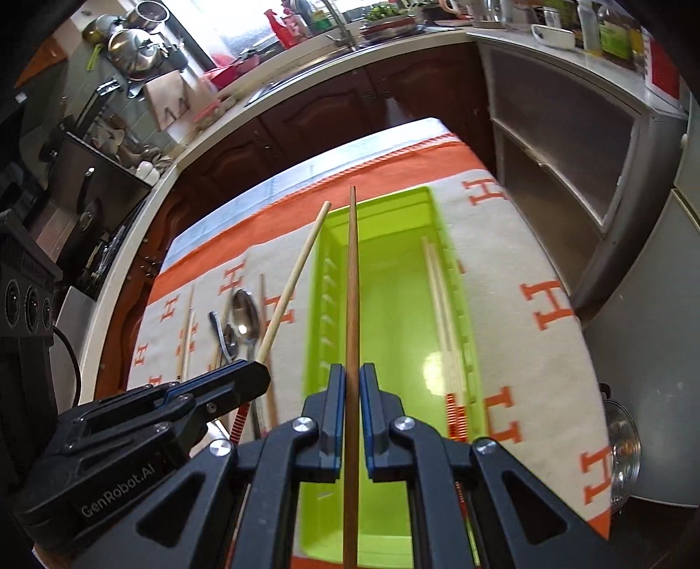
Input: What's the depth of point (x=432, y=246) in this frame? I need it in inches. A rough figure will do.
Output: 9
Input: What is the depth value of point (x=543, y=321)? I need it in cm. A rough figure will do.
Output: 17
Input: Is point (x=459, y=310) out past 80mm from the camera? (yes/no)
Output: yes
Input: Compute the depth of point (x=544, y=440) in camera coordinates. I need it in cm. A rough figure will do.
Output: 13
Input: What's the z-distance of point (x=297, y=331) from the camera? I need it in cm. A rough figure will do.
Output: 26
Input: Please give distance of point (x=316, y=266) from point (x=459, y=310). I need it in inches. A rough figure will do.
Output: 5
